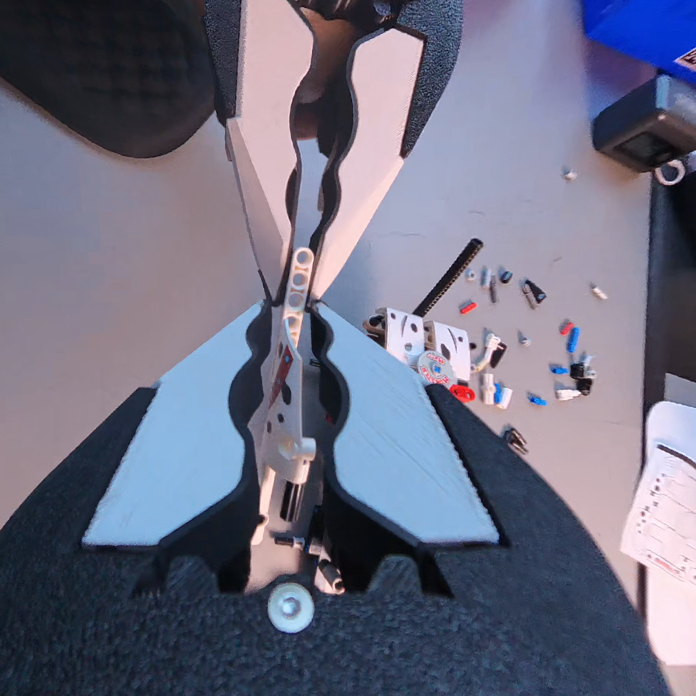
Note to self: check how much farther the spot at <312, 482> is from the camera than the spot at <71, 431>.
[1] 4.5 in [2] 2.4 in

[2]

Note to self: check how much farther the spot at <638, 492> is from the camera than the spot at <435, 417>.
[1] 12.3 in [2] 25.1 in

[1]

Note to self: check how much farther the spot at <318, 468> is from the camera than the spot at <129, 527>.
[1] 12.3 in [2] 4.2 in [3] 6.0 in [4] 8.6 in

[4]

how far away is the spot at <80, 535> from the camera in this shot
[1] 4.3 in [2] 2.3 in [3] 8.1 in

[2]

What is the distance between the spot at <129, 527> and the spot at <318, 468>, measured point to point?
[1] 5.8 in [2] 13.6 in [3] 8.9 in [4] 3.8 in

[3]

